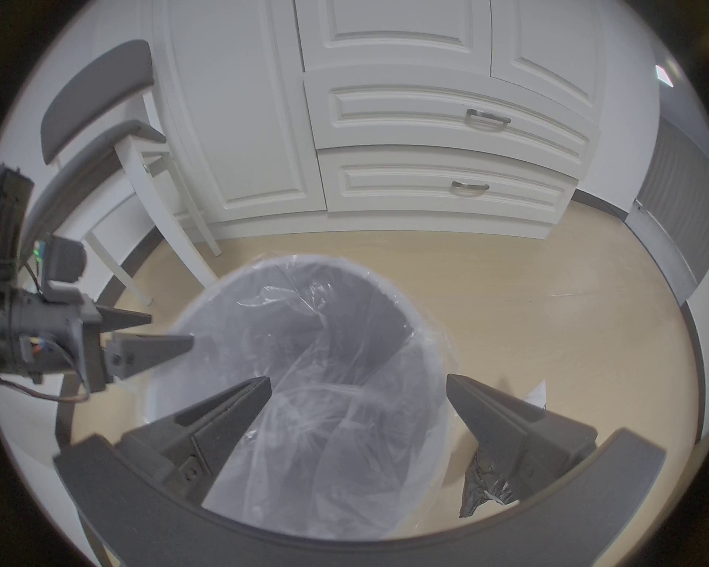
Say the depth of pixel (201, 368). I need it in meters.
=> 0.143 m.
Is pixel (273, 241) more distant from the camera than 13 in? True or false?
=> True.
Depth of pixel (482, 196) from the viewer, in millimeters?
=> 452 mm.
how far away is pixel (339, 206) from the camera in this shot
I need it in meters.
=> 0.528 m.
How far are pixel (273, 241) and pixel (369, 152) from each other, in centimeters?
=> 41.4 cm.
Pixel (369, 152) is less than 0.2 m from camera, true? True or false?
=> False.
